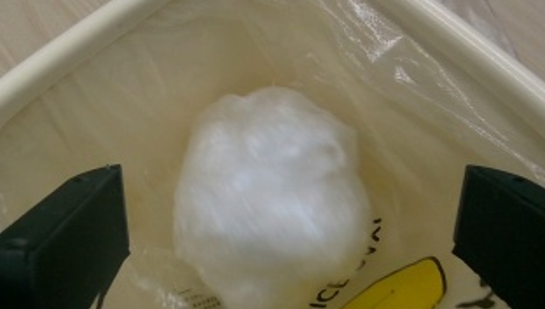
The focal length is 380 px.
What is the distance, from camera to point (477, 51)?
0.14 m

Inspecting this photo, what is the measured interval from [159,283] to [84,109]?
0.12m

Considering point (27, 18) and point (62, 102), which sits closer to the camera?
point (62, 102)

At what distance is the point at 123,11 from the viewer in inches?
5.34

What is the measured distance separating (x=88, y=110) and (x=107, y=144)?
0.02m

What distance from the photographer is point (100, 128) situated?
0.536 ft

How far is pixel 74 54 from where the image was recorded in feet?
0.43

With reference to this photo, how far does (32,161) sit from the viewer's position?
5.59 inches

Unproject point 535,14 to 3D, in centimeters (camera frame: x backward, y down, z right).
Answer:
(-31.1, -11.2, 21.1)

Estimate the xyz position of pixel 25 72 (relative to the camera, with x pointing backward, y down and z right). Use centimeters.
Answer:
(-12.3, -2.7, -8.2)

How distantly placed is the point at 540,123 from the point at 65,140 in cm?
17.5

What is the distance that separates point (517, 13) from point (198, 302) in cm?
32.7

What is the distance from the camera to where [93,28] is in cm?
13.0

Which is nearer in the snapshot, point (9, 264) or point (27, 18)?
point (9, 264)

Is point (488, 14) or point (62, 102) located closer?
point (62, 102)

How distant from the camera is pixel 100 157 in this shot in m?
0.17

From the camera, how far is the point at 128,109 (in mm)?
171
